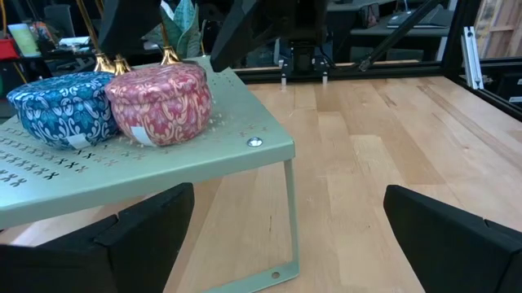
Question: If we only count the gripper's forward direction, how far is the round blue patterned dish at column 60, row 104 from the fingertips? Tell me briefly.
Answer: Approx. 5.8 centimeters.

Question: Still short of the pink patterned tin at column 160, row 97 after the jaws advance 8 centimeters straight ahead?
Answer: Nope.

Question: Is the round blue patterned dish at column 60, row 104 leftward or rightward of the gripper? Answer in a sentence.
Answer: That's left.

Question: How should I move — left/right, up/down — so the gripper aims at the pink patterned tin at column 160, row 97? Answer in a sentence.
Answer: Translate 6.8 centimeters to the left and 3.2 centimeters up.

